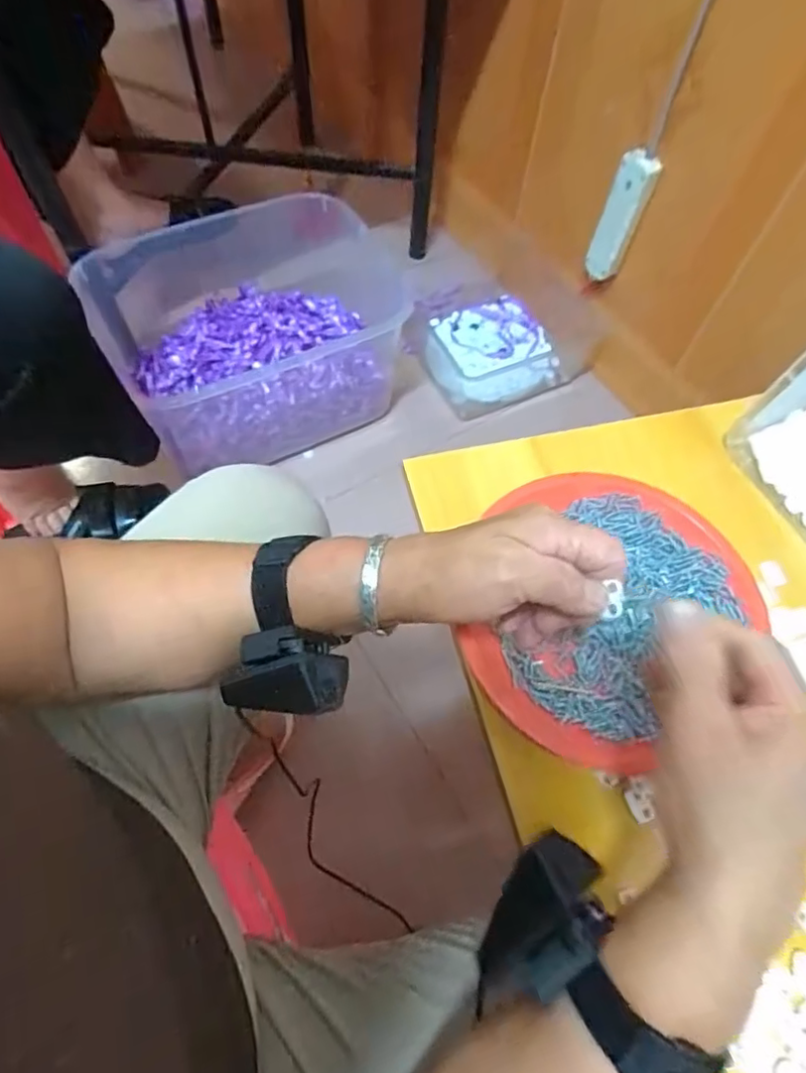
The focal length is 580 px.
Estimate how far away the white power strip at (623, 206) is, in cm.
92.3
